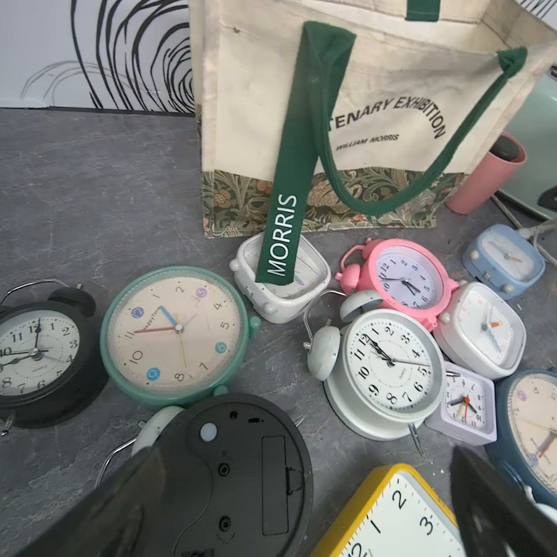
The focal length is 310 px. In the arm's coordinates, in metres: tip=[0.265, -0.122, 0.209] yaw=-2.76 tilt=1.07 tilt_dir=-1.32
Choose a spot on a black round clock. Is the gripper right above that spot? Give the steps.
Black round clock: pixel (244, 472)
Where the gripper would land: (255, 484)
Error right in the picture ≈ -0.008 m
Error up in the picture ≈ 0.007 m
Picture right, in the arm's axes = (cos(yaw), sin(yaw)) = (cos(-2.76), sin(-2.76)) = (-0.928, -0.372)
Picture up, in the arm's axes = (-sin(yaw), cos(yaw)) = (0.372, -0.928)
Move = error right × picture right + error up × picture up = -0.008 × (-0.928, -0.372) + 0.007 × (0.372, -0.928) = (0.010, -0.004) m
Goal = tip + move = (0.265, -0.122) + (0.010, -0.004) = (0.275, -0.126) m
Length of the move = √(0.010² + (-0.004)²) = 0.011 m
Lined up (within 0.02 m)? 0.011 < 0.02, so yes
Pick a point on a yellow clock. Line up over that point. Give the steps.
Yellow clock: pixel (394, 521)
Where the gripper would land: (255, 484)
Error right in the picture ≈ 0.113 m
Error up in the picture ≈ -0.022 m
Picture right, in the arm's axes = (cos(yaw), sin(yaw)) = (cos(-2.76), sin(-2.76)) = (-0.928, -0.372)
Picture up, in the arm's axes = (-sin(yaw), cos(yaw)) = (0.372, -0.928)
Move = error right × picture right + error up × picture up = 0.113 × (-0.928, -0.372) + (-0.022) × (0.372, -0.928) = (-0.113, -0.022) m
Goal = tip + move = (0.265, -0.122) + (-0.113, -0.022) = (0.152, -0.144) m
Length of the move = √((-0.113)² + (-0.022)²) = 0.115 m
Lined up before the move (within 0.02 m)? 0.115 ≥ 0.02, so no
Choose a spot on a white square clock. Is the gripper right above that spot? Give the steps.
White square clock: pixel (314, 275)
Where the gripper would land: (255, 484)
Error right in the picture ≈ 0.051 m
Error up in the picture ≈ 0.189 m
Picture right, in the arm's axes = (cos(yaw), sin(yaw)) = (cos(-2.76), sin(-2.76)) = (-0.928, -0.372)
Picture up, in the arm's axes = (-sin(yaw), cos(yaw)) = (0.372, -0.928)
Move = error right × picture right + error up × picture up = 0.051 × (-0.928, -0.372) + 0.189 × (0.372, -0.928) = (0.023, -0.194) m
Goal = tip + move = (0.265, -0.122) + (0.023, -0.194) = (0.288, -0.316) m
Length of the move = √(0.023² + (-0.194)²) = 0.195 m
Lined up (within 0.02 m)? 0.195 ≥ 0.02, so no
